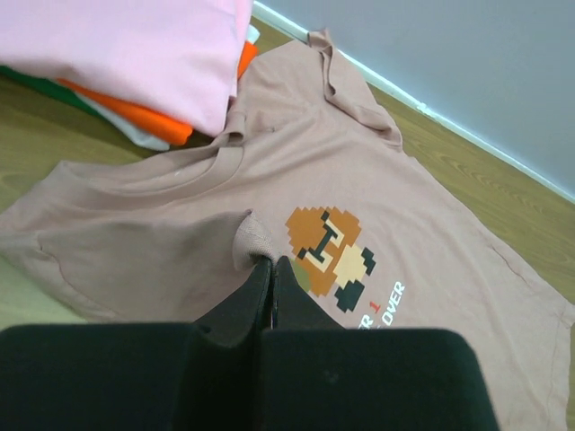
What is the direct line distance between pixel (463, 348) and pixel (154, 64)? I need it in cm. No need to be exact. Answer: Around 30 cm.
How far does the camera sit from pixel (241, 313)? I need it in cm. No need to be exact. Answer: Around 9 cm.
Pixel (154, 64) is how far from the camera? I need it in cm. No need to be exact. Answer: Around 27 cm.
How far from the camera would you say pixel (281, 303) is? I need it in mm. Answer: Around 92 mm.
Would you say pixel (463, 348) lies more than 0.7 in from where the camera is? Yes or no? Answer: Yes.
